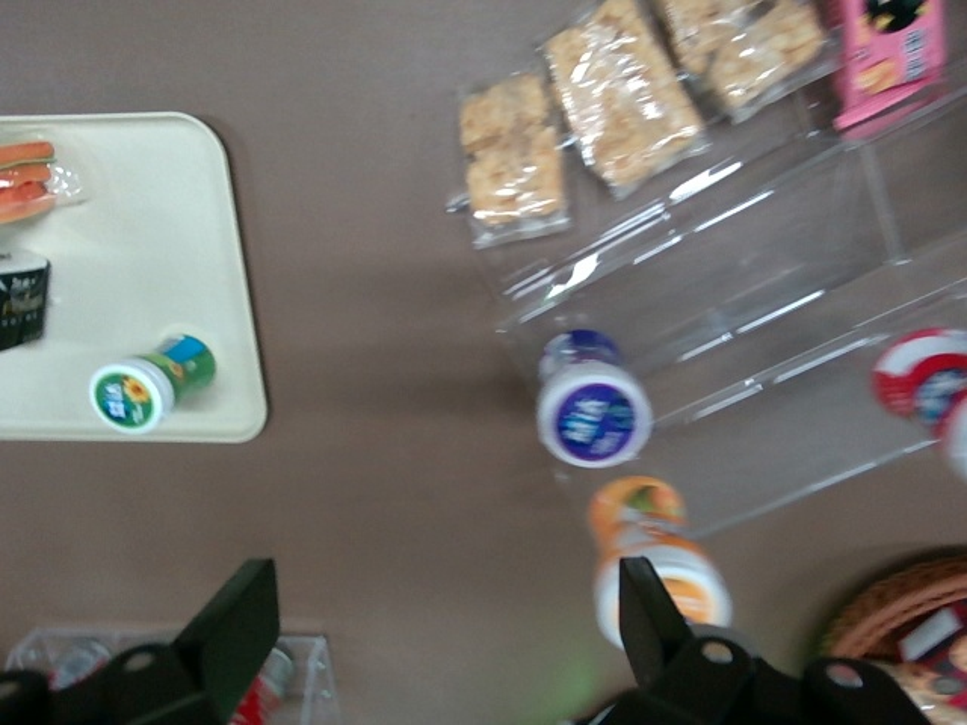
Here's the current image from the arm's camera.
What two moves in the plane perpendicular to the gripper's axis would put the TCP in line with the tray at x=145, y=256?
Left: 10.6 in, up: 3.9 in
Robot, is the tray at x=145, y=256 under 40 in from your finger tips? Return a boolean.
True
